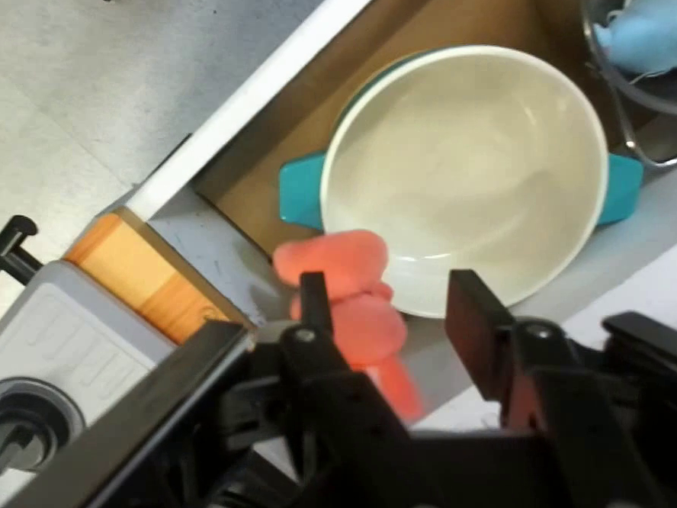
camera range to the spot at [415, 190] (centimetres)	30.8
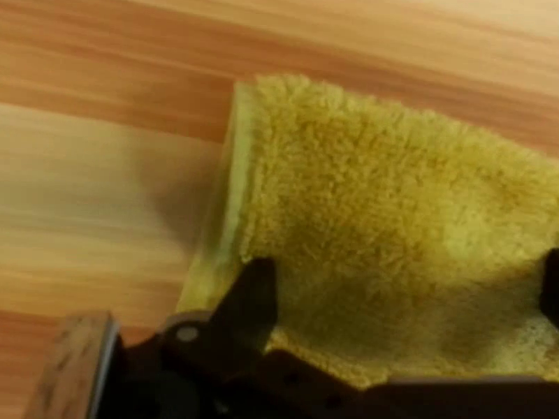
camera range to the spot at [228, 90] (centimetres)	13.6
